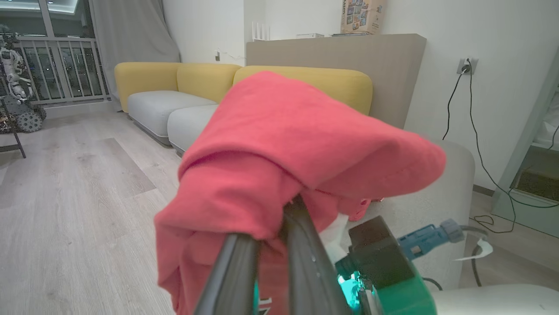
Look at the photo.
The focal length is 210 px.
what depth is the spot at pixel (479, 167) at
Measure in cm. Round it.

Maybe 127 cm.

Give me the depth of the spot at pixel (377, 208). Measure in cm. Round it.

That's 54 cm.

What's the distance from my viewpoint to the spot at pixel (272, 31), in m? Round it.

It's about 2.28 m away.

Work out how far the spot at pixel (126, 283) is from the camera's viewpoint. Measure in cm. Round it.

It's 70 cm away.

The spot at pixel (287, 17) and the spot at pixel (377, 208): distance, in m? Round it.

roughly 2.13 m

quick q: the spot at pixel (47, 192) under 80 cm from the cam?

nope

